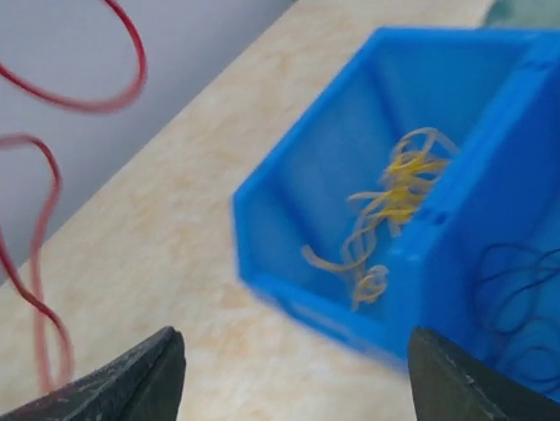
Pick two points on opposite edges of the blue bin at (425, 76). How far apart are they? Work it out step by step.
Physical span ≈ 24.6 cm
Edge pixels: (301, 320), (419, 31)
Apparent span = √((419 - 301)² + (320 - 31)²) = 312 px
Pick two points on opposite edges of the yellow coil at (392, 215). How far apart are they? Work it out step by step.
Physical span ≈ 14.7 cm
Edge pixels: (339, 275), (455, 146)
Apparent span = √((455 - 339)² + (275 - 146)²) = 173 px
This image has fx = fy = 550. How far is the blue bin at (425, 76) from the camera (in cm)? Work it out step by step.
Depth = focal length · physical span / apparent span = 550 · 24.6 / 312 = 43.4 cm
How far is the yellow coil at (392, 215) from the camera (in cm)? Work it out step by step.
Depth = focal length · physical span / apparent span = 550 · 14.7 / 173 = 46.7 cm
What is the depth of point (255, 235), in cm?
40.7
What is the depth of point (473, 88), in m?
0.431
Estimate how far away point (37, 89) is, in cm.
66.7
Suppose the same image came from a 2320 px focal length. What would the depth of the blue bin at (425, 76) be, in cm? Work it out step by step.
Depth = focal length · physical span / apparent span = 2320 · 24.6 / 312 = 182.9 cm
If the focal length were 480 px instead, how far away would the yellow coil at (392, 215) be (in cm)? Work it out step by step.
Depth = focal length · physical span / apparent span = 480 · 14.7 / 173 = 40.8 cm
